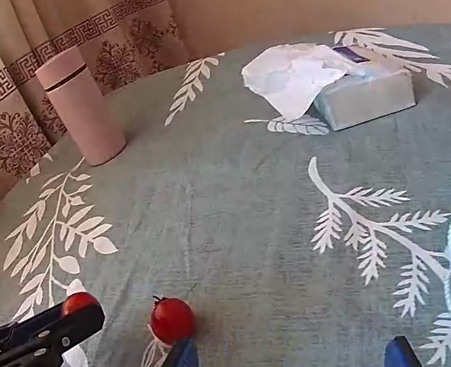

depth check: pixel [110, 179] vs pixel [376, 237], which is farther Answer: pixel [110, 179]
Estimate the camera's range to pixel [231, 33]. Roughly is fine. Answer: roughly 115 cm
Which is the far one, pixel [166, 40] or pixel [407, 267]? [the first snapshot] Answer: pixel [166, 40]
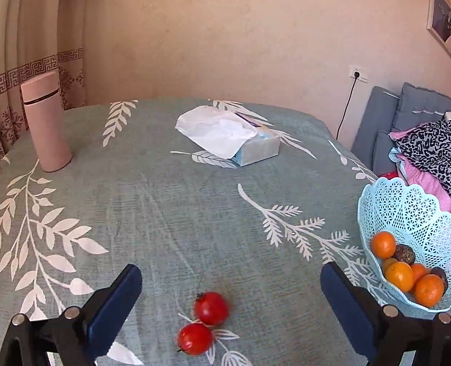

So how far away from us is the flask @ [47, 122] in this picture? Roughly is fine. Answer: roughly 25 cm
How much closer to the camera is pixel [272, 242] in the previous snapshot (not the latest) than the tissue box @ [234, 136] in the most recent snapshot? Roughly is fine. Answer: 6 cm
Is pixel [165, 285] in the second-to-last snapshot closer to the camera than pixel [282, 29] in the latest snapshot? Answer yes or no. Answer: yes
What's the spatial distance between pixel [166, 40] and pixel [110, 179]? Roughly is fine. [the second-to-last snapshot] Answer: roughly 83 cm
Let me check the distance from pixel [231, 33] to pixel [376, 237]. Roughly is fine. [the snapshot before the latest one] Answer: roughly 105 cm
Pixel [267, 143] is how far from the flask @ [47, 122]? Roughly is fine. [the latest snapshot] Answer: roughly 36 cm
